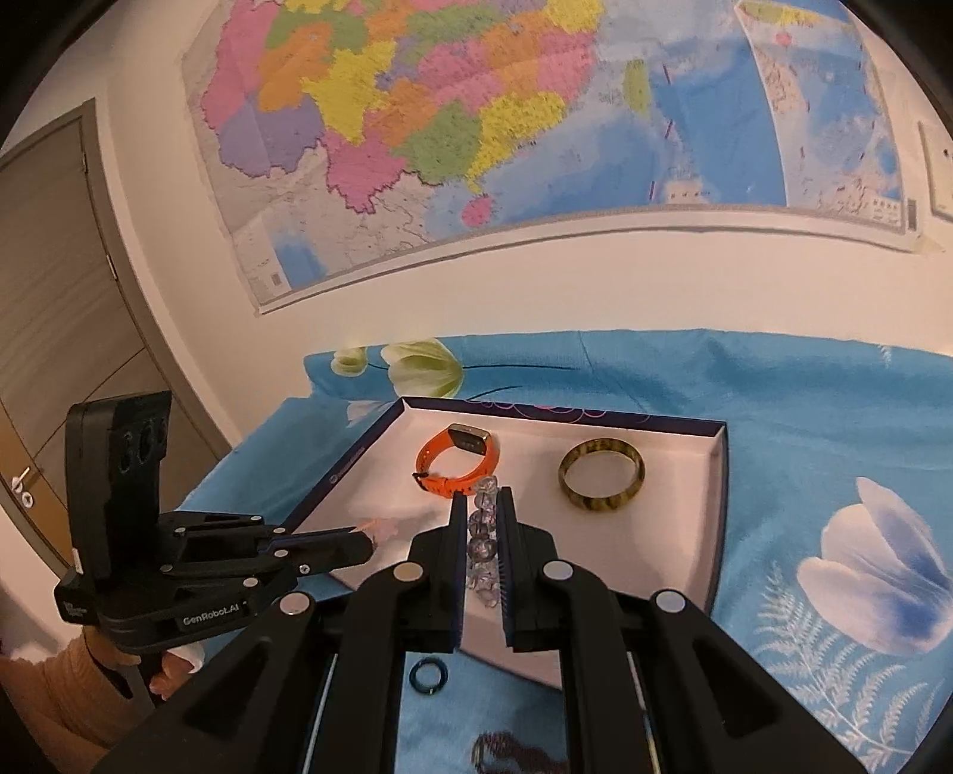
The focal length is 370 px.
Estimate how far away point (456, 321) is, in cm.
40.3
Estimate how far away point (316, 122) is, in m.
0.30
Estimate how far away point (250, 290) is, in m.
0.56
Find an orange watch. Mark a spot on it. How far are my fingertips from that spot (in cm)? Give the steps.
Where the fingertips would meet: pixel (481, 512), depth ≈ 12.9 cm
Orange watch: pixel (471, 439), depth ≈ 29.7 cm
Forward = object depth − fingertip depth = 29.7 − 12.9 = 16.8 cm
Right of the fingertips ≈ -0.7 cm
Down from the fingertips ≈ -1.4 cm
Distance = √(forward² + right² + down²) = √(16.8² + (-0.7)² + (-1.4)²) = 16.9 cm
